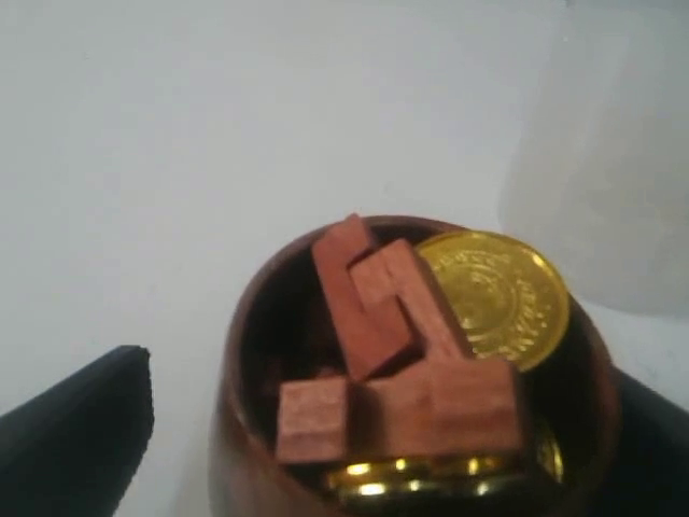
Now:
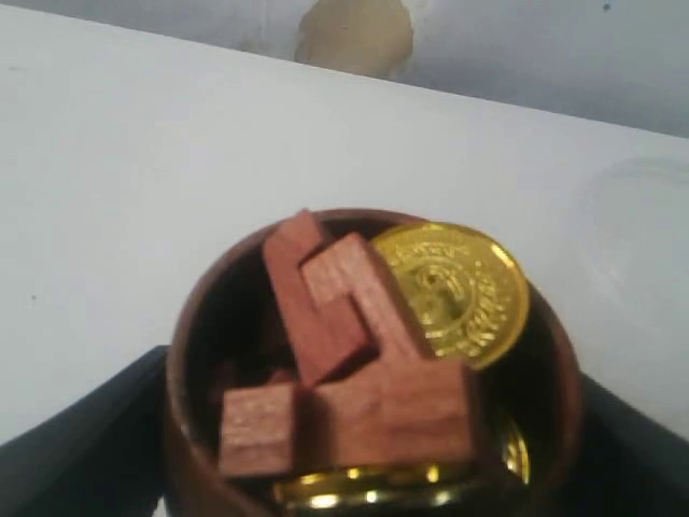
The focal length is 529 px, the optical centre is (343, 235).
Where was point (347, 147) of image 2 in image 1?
[314, 35]
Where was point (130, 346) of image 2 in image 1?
[67, 211]
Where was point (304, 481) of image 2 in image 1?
moved
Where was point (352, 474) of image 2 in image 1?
moved
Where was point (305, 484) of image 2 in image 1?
moved
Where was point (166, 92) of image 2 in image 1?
out of view
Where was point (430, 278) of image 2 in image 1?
moved
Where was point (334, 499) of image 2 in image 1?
moved
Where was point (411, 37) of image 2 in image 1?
out of view
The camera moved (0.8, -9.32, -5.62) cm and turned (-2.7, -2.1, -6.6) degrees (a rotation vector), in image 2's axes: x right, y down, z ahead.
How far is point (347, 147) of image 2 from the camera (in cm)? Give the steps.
In image 1: (314, 35)
Lens distortion: small
Without the rotation = (314, 35) rotated by (2.7, 2.1, 6.6) degrees = (358, 5)
Shift in y = 5 - 147 = -142 px
Pixels from centre = 5 - 235 = -230 px
Depth = (focal length * move down - pixels from centre * move ahead) / shift = (529 * (-9.32) - (-230) * (-5.62)) / (-142) = (-4930.28 - 1292.6) / (-142) = -6222.88 / (-142) = 43.8 cm
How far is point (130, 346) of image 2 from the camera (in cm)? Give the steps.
In image 1: (67, 211)
Lens distortion: small
Without the rotation = (67, 211) rotated by (2.7, 2.1, 6.6) degrees = (96, 157)
Shift in y = 157 - 346 = -189 px
Pixels from centre = 157 - 235 = -78 px
Depth = (focal length * move down - pixels from centre * move ahead) / shift = (529 * (-9.32) - (-78) * (-5.62)) / (-189) = (-4930.28 - 438.36) / (-189) = -5368.64 / (-189) = 28.4 cm
